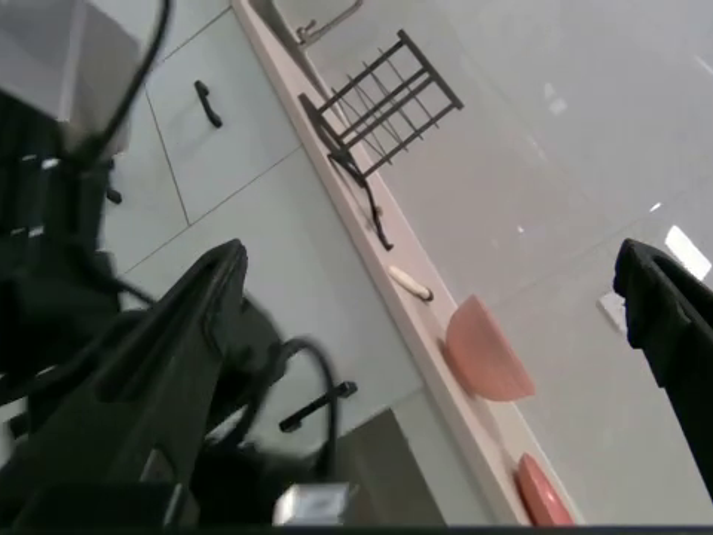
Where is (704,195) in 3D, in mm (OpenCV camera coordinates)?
(743, -154, 968)

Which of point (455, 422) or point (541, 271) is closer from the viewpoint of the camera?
point (455, 422)

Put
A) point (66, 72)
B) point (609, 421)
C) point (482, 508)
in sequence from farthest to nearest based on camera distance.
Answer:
1. point (609, 421)
2. point (482, 508)
3. point (66, 72)

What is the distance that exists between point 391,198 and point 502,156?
30.8 centimetres

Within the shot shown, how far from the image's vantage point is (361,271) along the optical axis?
1.954ft

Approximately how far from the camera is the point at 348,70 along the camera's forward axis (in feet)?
5.066

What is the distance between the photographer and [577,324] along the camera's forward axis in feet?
3.324

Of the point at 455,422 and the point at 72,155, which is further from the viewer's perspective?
the point at 455,422

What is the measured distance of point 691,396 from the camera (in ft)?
0.290

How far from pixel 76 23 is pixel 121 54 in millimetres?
26

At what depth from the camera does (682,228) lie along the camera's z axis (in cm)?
97.2

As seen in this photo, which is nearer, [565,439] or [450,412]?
[450,412]

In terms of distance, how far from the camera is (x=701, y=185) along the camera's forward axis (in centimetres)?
97.7

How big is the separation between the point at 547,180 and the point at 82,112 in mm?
1069

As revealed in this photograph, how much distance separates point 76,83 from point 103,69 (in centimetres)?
1.8

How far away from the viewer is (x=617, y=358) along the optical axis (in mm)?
958

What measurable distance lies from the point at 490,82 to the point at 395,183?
380mm

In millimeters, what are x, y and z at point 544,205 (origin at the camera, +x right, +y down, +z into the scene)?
(448, -148, 1126)

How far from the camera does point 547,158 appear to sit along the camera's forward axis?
1.157 metres

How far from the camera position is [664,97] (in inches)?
41.83

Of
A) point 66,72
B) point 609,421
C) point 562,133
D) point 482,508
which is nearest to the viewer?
point 66,72

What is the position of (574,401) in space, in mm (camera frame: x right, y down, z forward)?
(451, 281, 971)

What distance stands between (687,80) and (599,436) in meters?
0.829
